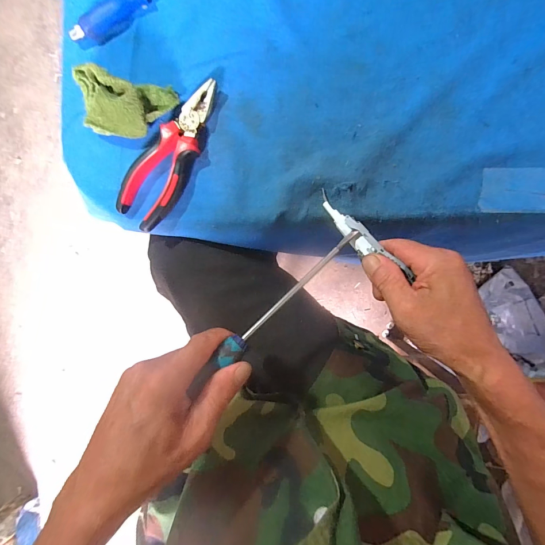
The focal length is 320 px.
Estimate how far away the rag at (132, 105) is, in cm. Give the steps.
Edges: (71, 70), (179, 103)
Physical size across the view ≈ 11.3 cm
Apparent size = √((179 − 71)² + (103 − 70)²) = 113 px
Distance from the camera = focal length × physical size / apparent size = 320 × 11.3 / 113 = 32.0 cm
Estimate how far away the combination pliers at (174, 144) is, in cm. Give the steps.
Edges: (215, 79), (124, 214)
Physical size across the view ≈ 16.5 cm
Apparent size = √((215 − 124)² + (214 − 79)²) = 163 px
Distance from the camera = focal length × physical size / apparent size = 320 × 16.5 / 163 = 32.4 cm
